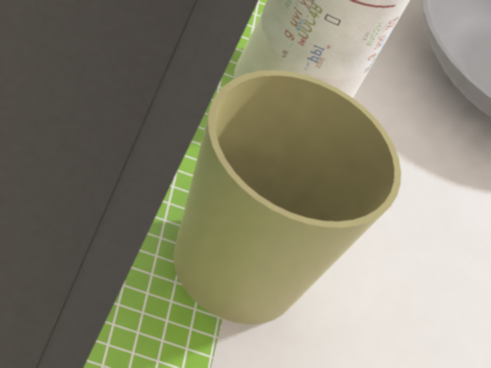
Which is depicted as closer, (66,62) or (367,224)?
(66,62)

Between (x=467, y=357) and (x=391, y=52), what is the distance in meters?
0.199

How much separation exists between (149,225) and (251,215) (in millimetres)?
209

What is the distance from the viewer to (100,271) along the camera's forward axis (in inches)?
13.65

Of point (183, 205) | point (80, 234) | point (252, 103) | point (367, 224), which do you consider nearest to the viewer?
point (80, 234)

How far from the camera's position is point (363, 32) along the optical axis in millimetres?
649

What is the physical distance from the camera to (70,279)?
0.366 m

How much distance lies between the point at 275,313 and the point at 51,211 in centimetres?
23.9

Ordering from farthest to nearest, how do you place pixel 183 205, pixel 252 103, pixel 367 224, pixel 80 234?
pixel 183 205 → pixel 252 103 → pixel 367 224 → pixel 80 234

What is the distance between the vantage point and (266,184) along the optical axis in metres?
0.627

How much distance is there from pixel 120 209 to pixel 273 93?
10.53 inches

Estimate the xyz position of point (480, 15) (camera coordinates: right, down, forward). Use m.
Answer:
(0.135, -0.097, 0.804)

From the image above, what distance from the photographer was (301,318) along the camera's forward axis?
620mm

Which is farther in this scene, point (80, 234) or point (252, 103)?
point (252, 103)

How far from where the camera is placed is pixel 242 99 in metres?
0.587

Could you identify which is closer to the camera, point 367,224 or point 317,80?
point 367,224

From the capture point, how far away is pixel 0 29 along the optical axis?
436 millimetres

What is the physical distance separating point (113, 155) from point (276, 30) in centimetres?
33.8

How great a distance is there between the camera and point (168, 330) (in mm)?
590

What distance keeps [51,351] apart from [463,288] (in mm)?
326

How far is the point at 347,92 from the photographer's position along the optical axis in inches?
26.96

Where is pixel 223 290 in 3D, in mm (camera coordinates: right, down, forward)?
(-9, 45, 588)

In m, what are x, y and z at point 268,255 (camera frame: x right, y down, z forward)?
(0.009, 0.029, 0.559)
